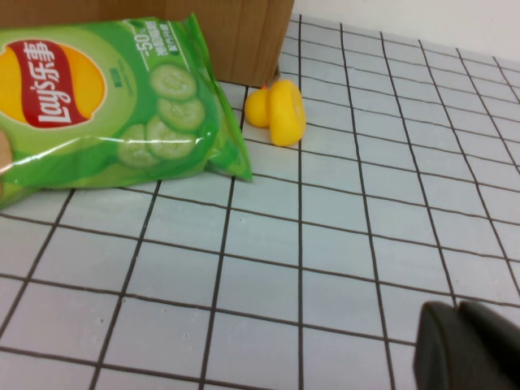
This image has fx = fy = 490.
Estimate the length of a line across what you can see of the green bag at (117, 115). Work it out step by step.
True size ≈ 11.0 cm
Endpoints: (107, 22), (125, 185)
Size in pixels = √((125 − 107)² + (185 − 22)²) = 164 px
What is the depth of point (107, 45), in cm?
31.3
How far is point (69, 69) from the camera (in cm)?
29.4
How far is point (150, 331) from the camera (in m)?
0.249
